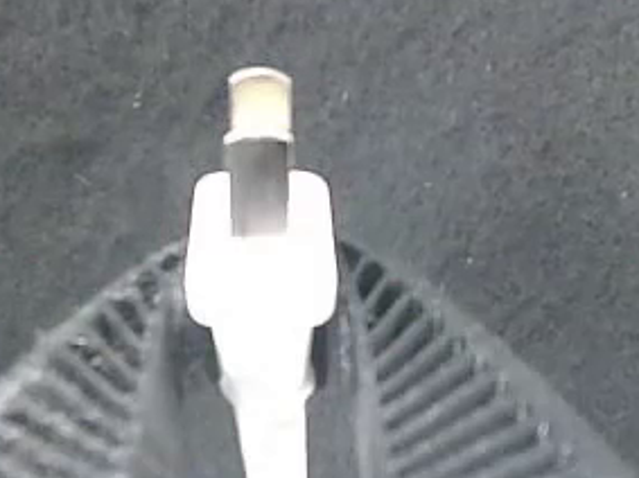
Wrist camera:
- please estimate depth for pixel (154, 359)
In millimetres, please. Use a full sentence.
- Pixel (154, 359) has a depth from the camera of 105 millimetres.
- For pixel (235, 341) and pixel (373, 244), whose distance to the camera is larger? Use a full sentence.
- Between pixel (235, 341) and pixel (373, 244), the one lying at greater depth is pixel (373, 244).
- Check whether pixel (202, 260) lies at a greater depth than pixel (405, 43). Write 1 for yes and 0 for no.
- 0
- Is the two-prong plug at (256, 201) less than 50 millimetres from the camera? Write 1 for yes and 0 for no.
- 0
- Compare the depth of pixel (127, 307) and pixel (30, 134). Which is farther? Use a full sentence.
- Between pixel (127, 307) and pixel (30, 134), the object deeper in the scene is pixel (30, 134).
